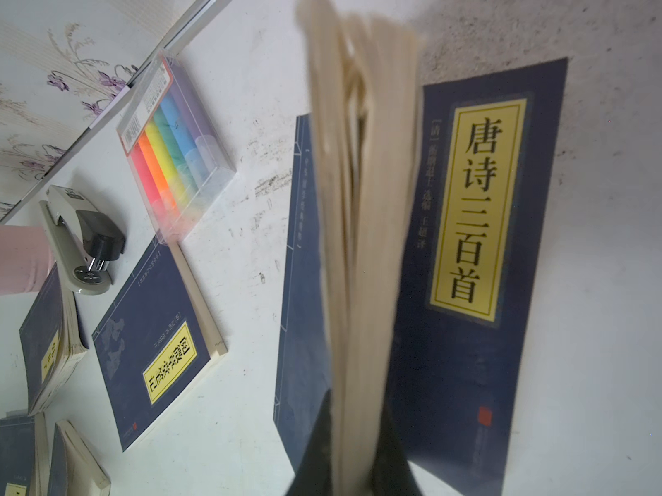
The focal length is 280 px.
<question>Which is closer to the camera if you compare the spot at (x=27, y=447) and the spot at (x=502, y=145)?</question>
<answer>spot at (x=502, y=145)</answer>
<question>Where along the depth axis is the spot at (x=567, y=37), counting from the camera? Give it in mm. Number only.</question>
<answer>120</answer>
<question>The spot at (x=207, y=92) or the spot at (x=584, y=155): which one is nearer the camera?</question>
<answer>spot at (x=584, y=155)</answer>
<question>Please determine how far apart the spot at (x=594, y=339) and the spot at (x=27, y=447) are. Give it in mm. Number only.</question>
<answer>684</answer>
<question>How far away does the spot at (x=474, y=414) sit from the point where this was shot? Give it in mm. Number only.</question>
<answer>125</answer>
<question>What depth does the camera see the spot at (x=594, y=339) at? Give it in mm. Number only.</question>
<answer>116</answer>
